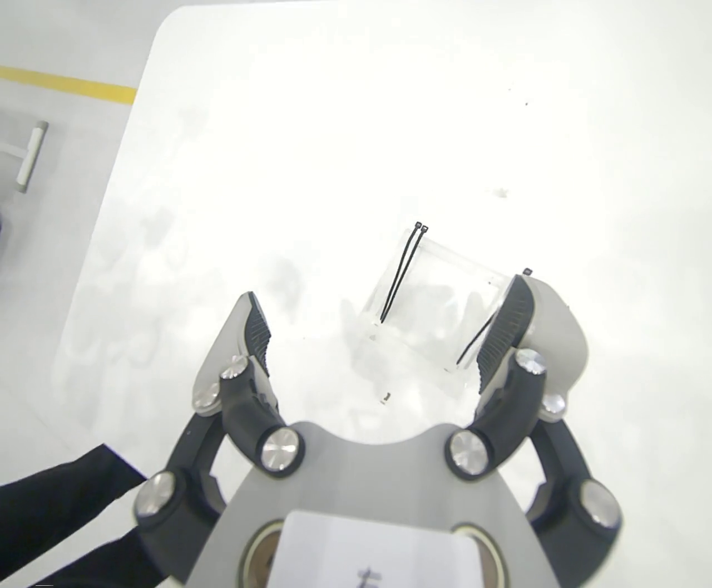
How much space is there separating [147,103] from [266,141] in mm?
223

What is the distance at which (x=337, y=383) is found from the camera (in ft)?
0.776

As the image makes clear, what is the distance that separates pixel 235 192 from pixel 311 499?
32.3 cm

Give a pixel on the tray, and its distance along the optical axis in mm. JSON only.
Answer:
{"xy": [465, 262], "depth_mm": 216}

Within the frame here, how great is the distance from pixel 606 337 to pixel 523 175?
140 mm

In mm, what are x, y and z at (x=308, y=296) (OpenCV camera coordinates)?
(-70, 22, 254)

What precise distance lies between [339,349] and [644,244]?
25.8 cm

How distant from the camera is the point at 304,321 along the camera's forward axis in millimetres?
253

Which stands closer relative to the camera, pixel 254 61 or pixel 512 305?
pixel 512 305

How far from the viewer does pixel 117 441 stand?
308 millimetres

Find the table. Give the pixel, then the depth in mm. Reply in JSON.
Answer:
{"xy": [278, 139], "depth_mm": 285}

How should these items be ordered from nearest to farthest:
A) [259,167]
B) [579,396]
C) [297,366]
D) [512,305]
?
[512,305]
[579,396]
[297,366]
[259,167]

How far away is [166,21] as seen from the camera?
1.186ft

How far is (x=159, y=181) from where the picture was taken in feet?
1.080

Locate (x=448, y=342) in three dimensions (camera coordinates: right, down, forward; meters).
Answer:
(0.061, 0.058, 0.213)

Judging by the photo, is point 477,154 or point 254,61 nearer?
point 477,154

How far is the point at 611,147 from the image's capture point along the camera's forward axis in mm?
194

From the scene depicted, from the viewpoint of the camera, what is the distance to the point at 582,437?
0.182 metres

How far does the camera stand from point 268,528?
48 mm
